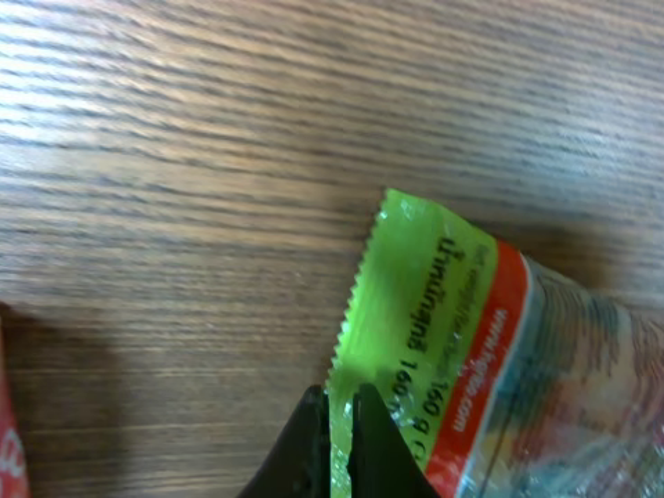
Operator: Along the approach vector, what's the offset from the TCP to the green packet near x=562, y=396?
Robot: 1.1 cm.
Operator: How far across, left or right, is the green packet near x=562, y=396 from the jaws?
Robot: Right: 5.4 cm.
